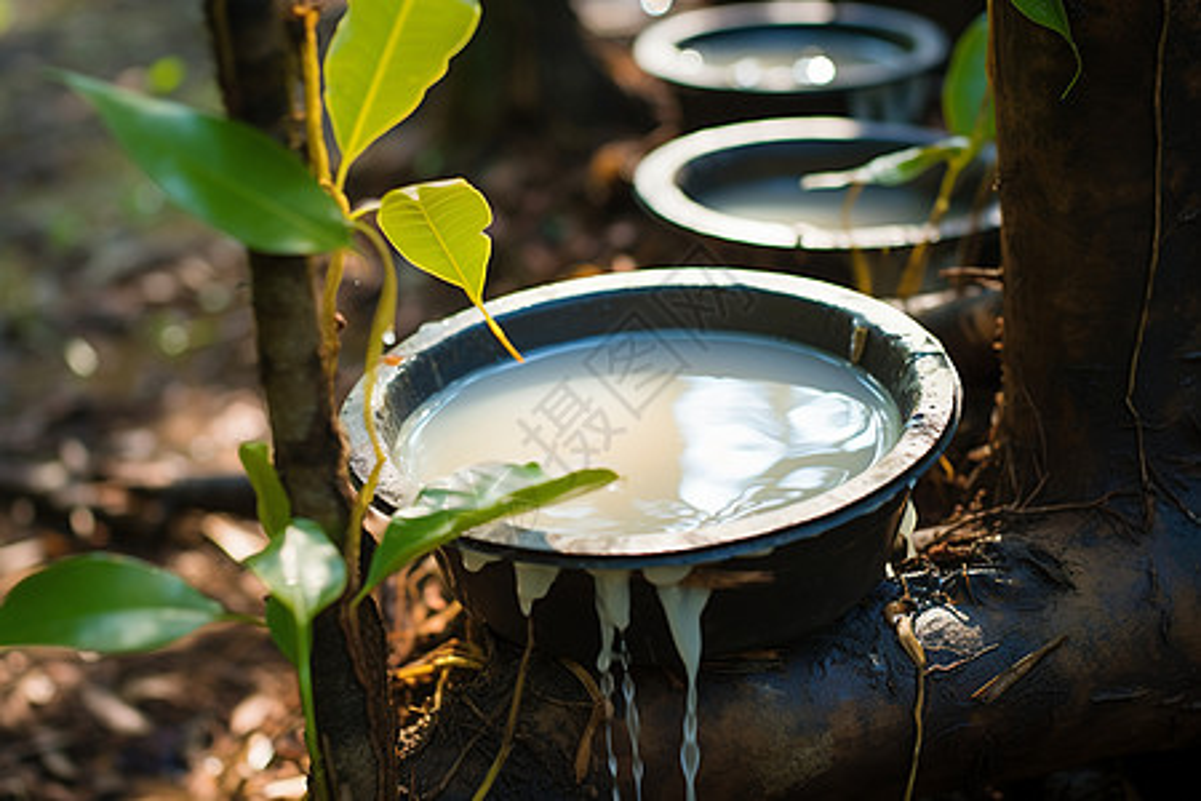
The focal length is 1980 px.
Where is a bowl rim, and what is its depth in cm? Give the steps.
Position in the image: (721, 535)
Opposite edges: (342, 423), (956, 417)
Size in the image = √((956 − 342)² + (423 − 417)²) = 614 px
Physical size ≈ 20.4 cm
Depth = focal length × physical size ÷ size in the image = 1980 × 20.4 ÷ 614 = 65.8 cm
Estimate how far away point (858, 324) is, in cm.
76.5
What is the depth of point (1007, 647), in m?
0.723
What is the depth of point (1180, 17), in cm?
70.1
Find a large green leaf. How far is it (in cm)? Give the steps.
Position in the image: (222, 172)
Opposite edges: (65, 78), (345, 244)
Size in the image = √((345 − 65)² + (244 − 78)²) = 326 px
Physical size ≈ 9.1 cm
Depth = focal length × physical size ÷ size in the image = 1980 × 9.1 ÷ 326 = 55.3 cm
